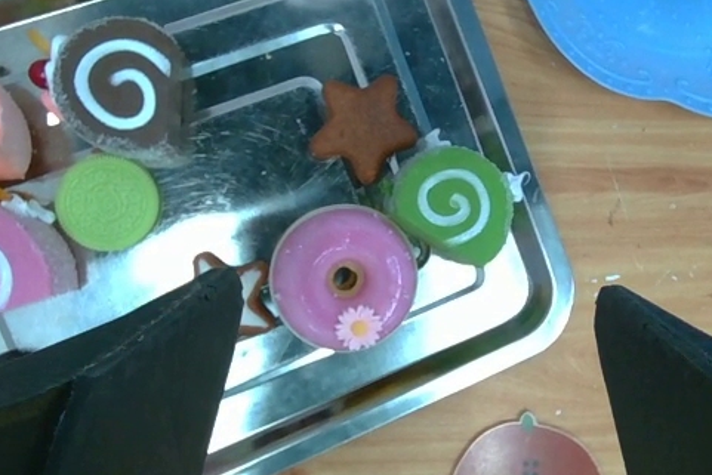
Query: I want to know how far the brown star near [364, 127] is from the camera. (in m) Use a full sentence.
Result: The range from the camera to the brown star near [364, 127] is 0.306 metres.
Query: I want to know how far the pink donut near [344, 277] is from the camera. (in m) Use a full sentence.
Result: The range from the camera to the pink donut near [344, 277] is 0.302 metres.
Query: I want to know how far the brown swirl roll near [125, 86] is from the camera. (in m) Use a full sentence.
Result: The range from the camera to the brown swirl roll near [125, 86] is 0.268 metres.
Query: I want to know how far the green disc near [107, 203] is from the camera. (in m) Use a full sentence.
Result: The range from the camera to the green disc near [107, 203] is 0.290 metres.
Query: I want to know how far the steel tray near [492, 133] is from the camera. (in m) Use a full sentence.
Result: The range from the camera to the steel tray near [492, 133] is 0.330 metres.
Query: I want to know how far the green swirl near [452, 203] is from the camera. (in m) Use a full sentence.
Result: The range from the camera to the green swirl near [452, 203] is 0.296 metres.
